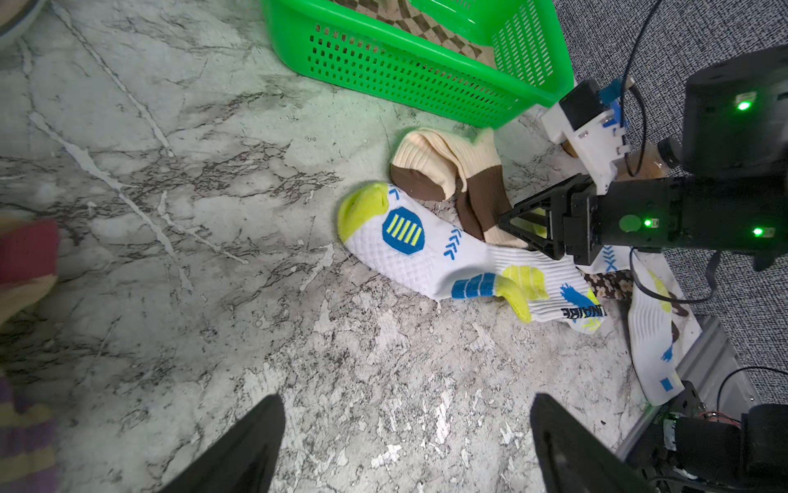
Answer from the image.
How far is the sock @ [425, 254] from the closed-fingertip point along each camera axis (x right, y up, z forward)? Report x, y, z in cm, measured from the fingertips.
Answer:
[2.3, 4.8, 18.2]
